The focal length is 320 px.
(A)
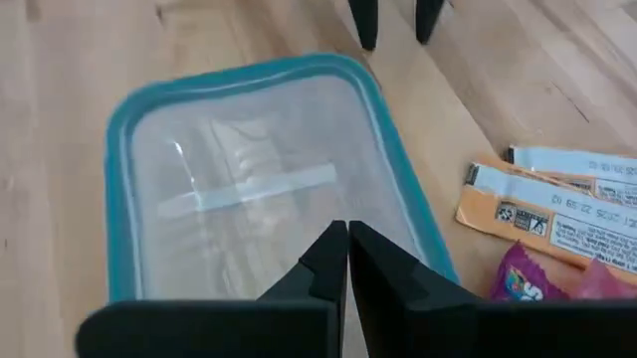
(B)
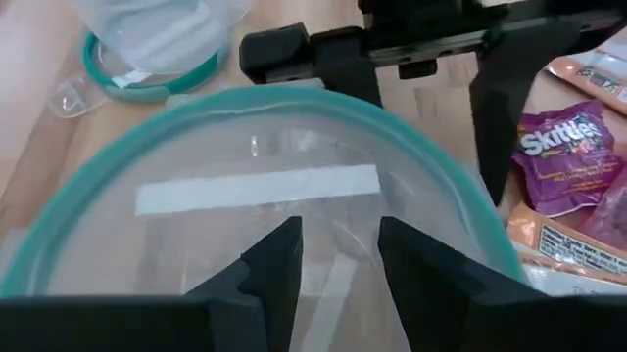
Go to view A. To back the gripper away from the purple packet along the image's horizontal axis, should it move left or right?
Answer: left
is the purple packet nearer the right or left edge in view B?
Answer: right
